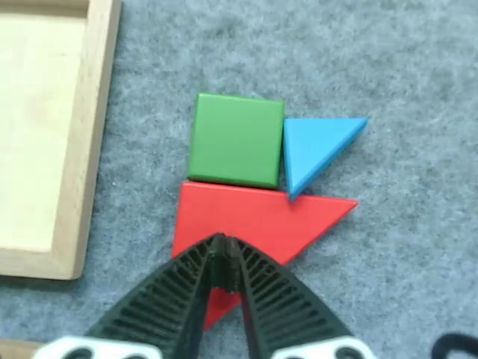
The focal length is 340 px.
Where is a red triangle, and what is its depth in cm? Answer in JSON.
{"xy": [279, 226], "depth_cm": 12.6}
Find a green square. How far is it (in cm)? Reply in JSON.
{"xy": [236, 138], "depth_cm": 13.0}
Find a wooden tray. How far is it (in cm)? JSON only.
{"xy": [57, 43], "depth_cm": 14.1}
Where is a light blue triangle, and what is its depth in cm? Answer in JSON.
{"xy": [314, 141], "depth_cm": 12.8}
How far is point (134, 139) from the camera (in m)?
0.14
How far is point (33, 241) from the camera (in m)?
0.13
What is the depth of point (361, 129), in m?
0.13
